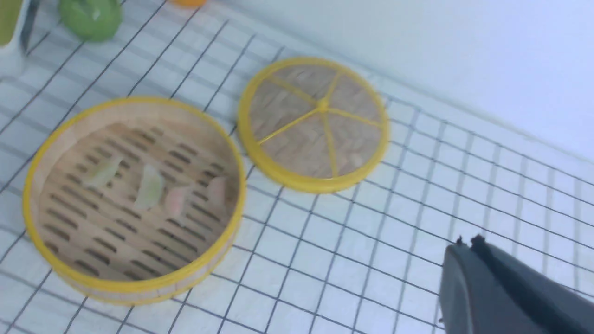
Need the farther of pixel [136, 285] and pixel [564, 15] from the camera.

pixel [564, 15]

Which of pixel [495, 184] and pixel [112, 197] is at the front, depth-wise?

pixel [112, 197]

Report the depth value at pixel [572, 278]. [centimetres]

approximately 57.9 centimeters

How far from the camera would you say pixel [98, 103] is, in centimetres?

approximately 56.1 centimeters

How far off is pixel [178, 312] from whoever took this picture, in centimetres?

approximately 46.3 centimeters

